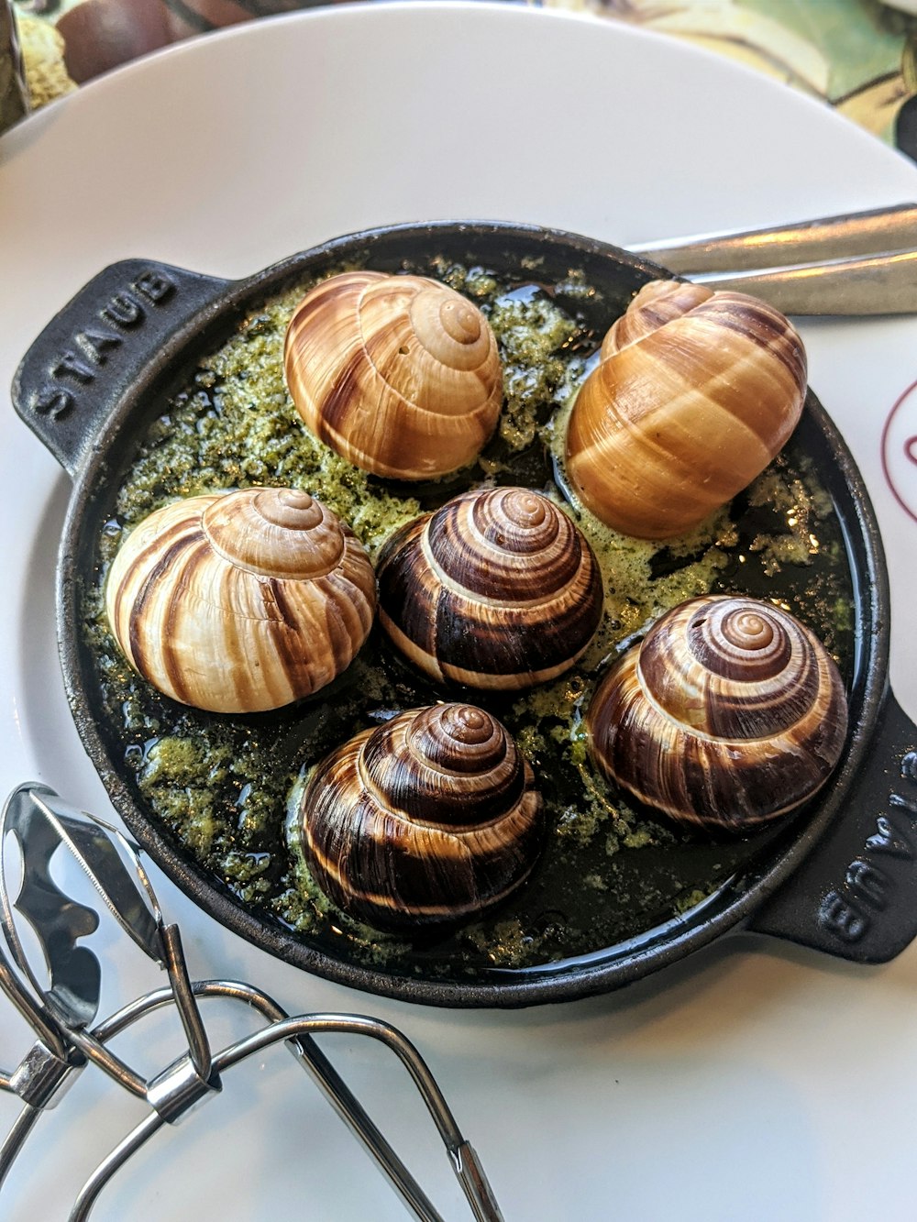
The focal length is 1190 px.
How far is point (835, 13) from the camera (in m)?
0.270
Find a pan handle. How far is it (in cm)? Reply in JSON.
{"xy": [105, 349], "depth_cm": 21.1}
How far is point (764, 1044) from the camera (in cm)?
20.0
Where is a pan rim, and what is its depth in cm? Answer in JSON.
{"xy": [502, 979], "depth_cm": 18.4}
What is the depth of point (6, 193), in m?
0.231
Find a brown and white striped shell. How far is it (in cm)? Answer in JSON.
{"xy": [240, 598], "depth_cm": 17.5}
